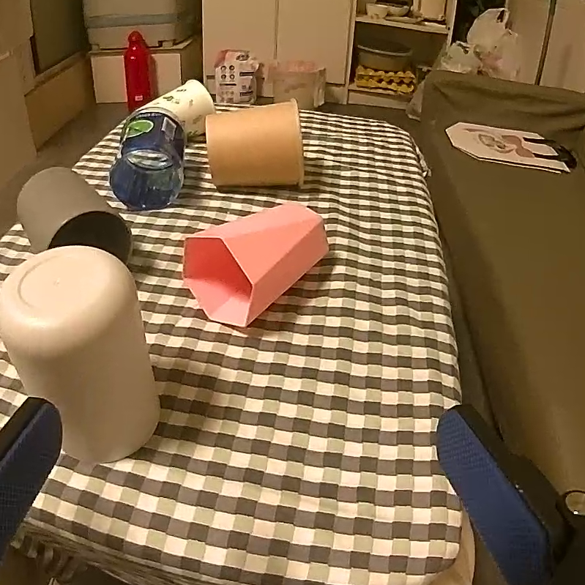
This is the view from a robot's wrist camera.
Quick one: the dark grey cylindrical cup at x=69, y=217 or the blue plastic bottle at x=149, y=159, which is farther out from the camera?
The blue plastic bottle, it's more distant.
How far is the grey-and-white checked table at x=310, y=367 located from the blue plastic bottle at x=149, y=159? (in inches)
It's about 9.0 in.
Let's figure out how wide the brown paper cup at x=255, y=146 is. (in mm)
About 88 mm.
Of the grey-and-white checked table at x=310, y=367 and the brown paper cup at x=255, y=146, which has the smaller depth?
The nearer one is the grey-and-white checked table.
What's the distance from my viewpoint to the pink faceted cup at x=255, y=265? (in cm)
Its depth is about 27.4 cm.
